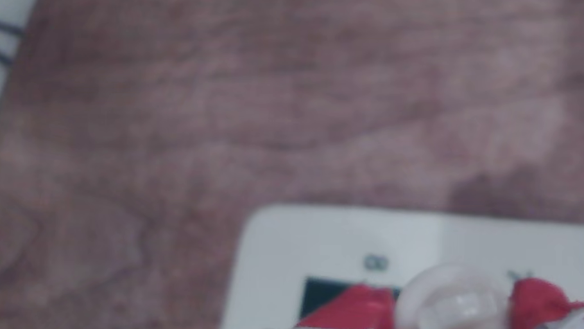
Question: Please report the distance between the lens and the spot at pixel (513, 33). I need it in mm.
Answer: Roughly 219 millimeters from the viewpoint.

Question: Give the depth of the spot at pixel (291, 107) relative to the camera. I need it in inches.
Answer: It's about 9.2 inches away.

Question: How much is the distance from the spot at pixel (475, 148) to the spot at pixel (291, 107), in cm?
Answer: Roughly 5.6 centimeters in a straight line.

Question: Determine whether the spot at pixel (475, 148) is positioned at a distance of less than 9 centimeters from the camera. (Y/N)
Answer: N.

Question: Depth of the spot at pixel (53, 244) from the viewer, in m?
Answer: Roughly 0.244 meters from the viewpoint.

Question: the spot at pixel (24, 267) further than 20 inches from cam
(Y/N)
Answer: N.

